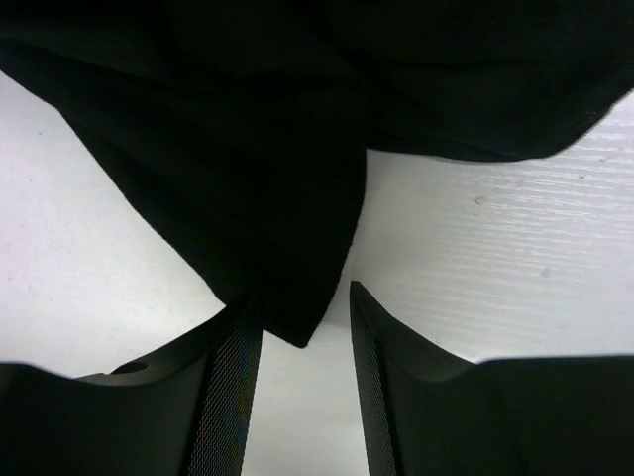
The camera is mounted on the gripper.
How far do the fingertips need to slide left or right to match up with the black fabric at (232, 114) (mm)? Left: 23 mm
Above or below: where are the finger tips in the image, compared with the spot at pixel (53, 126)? Below
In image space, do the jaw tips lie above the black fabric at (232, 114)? No
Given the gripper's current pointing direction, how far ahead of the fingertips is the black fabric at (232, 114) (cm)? 3.3 cm
